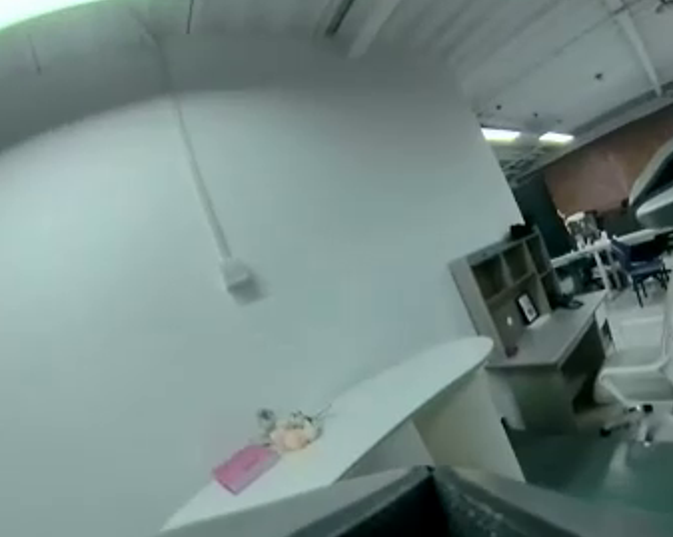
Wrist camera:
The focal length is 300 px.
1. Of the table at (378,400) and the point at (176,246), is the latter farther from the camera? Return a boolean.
true
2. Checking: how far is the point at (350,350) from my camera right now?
approximately 1199 mm
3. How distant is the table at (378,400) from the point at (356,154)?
approximately 1158 mm
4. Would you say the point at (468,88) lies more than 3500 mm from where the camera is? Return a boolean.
false
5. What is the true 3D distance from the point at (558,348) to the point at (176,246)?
approximately 1674 mm
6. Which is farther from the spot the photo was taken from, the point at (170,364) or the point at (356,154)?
the point at (356,154)
